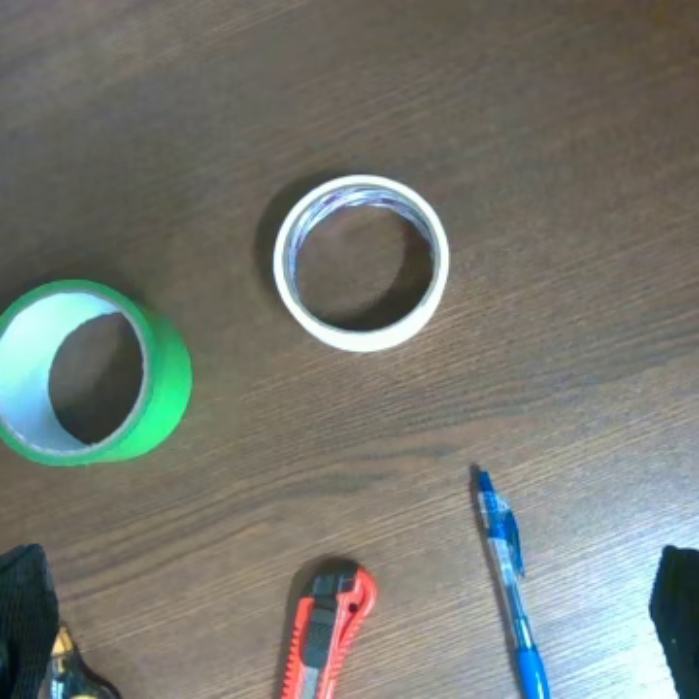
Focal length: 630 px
Prompt: am i left of the blue pen at [496, 513]
(yes/no)
Response: yes

Prompt: Distance the end effector must still advance to draw even with the blue pen at [496, 513]? Tell me briefly.
Response: Something like 18.5 cm.

Prompt: aim check on the white tape roll at [358, 191], tolerance 1.8 cm
(yes/no)
Response: yes

Prompt: Does the red box cutter at [340, 593] lie on the left-hand or right-hand side of the gripper? Answer in a sentence.
Response: It's left for the red box cutter at [340, 593].

Prompt: State the lateral offset of the green tape roll at [61, 303] with respect to the gripper tips. Tell me briefly.
Response: Maybe 15.3 cm to the left.

Prompt: How far in front of the end effector tip, along its axis, is the red box cutter at [340, 593]? Tell me briefly.
Response: 16.5 cm more.

Prompt: Depth estimate for the white tape roll at [358, 191], please. Answer in a sentence.
Response: The depth is 33.7 cm.

